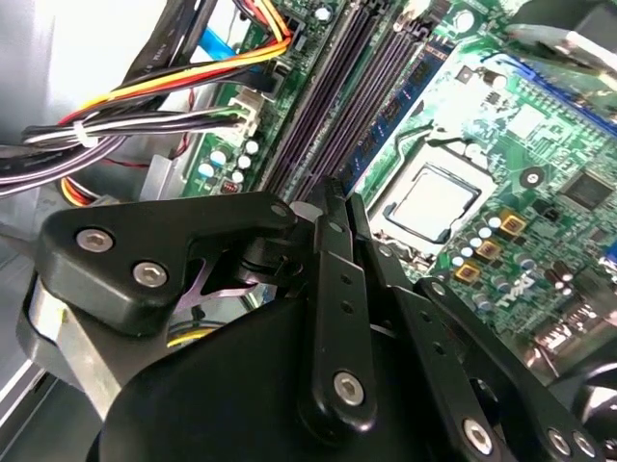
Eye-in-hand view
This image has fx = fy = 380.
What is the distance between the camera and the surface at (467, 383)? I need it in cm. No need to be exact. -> 8 centimeters
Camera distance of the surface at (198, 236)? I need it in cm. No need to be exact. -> 9 centimeters
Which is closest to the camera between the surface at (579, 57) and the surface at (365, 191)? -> the surface at (579, 57)
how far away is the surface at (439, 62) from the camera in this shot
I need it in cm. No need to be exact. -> 15 centimeters
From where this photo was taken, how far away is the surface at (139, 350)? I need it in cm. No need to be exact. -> 7 centimeters
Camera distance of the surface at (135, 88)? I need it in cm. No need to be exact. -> 13 centimeters
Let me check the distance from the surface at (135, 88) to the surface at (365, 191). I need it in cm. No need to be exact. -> 12 centimeters
